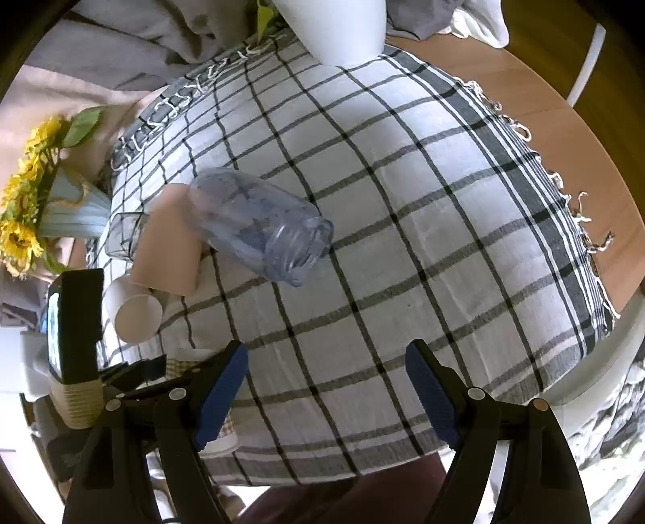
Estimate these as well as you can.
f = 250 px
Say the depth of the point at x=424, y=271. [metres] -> Its depth is about 0.183 m.
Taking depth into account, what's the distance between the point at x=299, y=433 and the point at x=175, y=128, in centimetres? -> 48.6 cm or so.
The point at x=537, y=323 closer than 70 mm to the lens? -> No
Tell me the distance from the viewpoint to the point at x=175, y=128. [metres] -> Its depth is about 0.321 m.
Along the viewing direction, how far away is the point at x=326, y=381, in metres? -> About 0.190 m.
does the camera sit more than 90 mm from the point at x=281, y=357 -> Yes
